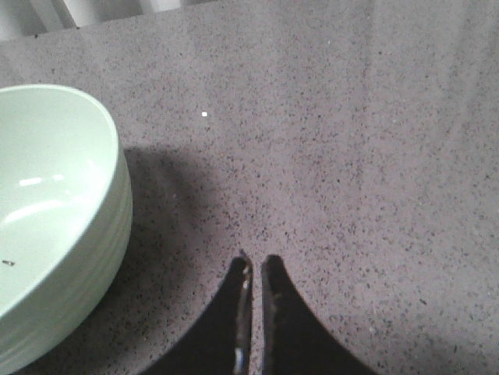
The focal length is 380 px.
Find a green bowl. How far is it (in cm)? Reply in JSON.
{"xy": [66, 191], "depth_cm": 31.0}
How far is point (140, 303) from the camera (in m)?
0.25
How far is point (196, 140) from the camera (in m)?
0.35
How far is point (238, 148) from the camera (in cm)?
33.7
